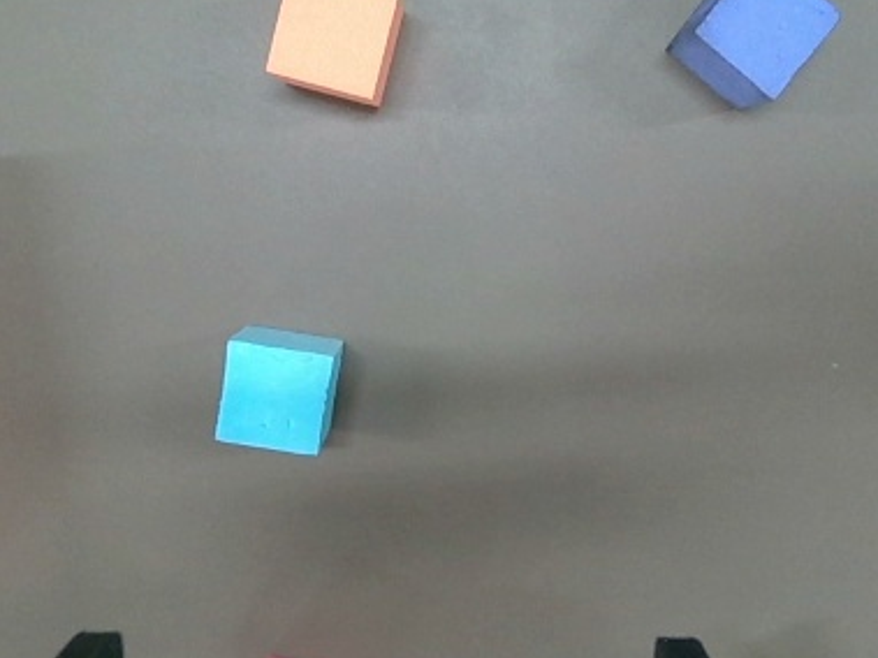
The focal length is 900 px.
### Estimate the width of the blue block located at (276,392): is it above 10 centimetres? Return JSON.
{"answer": false}

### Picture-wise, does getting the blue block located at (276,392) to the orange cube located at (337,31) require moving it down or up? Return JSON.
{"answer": "up"}

